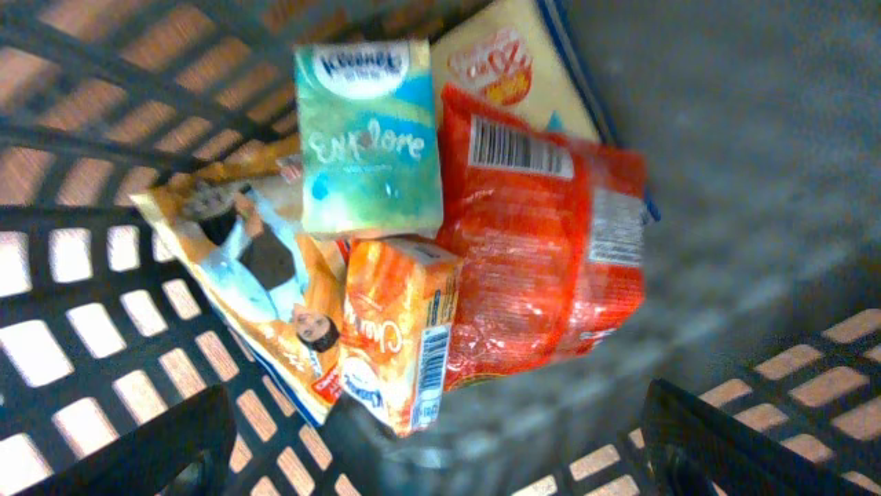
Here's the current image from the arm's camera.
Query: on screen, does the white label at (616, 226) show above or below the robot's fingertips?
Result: Above
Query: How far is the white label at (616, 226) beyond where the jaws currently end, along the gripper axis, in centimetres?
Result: About 10.1 cm
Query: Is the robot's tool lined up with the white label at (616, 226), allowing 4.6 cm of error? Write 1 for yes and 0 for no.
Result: 0
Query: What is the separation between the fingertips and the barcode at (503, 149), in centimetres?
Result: About 11.3 cm
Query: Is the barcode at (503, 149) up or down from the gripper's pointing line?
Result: Up
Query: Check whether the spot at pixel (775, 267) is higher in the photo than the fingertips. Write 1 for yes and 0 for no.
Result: 1
